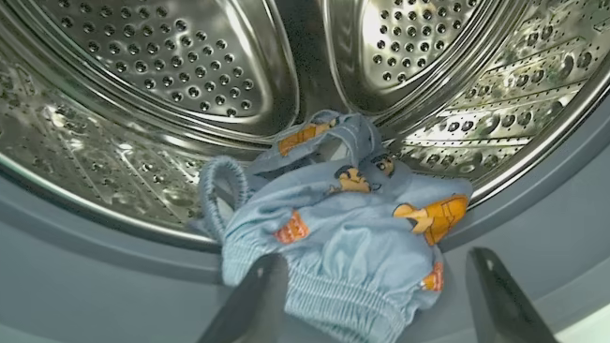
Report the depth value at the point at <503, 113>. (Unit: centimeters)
41.6
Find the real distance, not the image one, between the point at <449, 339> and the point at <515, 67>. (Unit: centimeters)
34.5
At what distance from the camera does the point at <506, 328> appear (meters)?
0.074
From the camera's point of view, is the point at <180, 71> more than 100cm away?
nope
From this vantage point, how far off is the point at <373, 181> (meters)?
0.269
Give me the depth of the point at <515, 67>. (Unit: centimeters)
42.7
